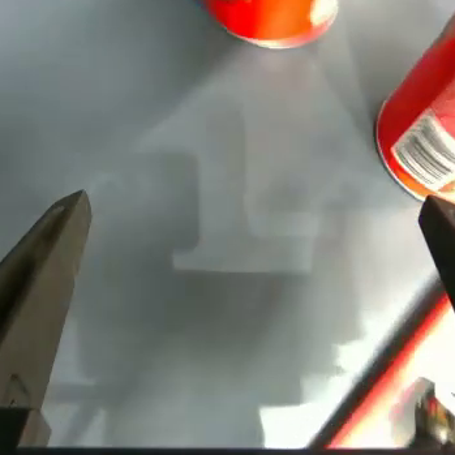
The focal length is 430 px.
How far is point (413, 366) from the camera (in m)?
0.17
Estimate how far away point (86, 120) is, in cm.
20.1
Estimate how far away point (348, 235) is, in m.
0.19
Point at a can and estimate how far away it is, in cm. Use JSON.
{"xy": [277, 16], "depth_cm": 18.8}
